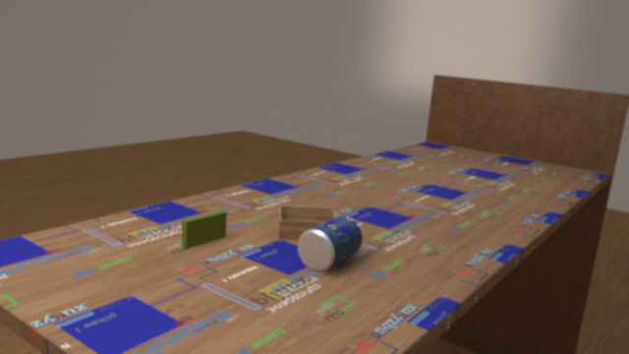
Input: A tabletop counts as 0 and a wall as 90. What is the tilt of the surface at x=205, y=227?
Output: 90°
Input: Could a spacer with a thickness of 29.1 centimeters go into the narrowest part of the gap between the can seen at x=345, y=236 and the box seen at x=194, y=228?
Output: Nope
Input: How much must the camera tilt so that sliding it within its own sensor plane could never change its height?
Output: 76°
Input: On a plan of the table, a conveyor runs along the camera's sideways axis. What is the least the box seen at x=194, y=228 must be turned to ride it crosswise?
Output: 39°
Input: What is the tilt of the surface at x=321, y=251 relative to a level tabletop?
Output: 90°
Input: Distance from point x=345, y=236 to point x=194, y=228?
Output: 27.7 centimeters
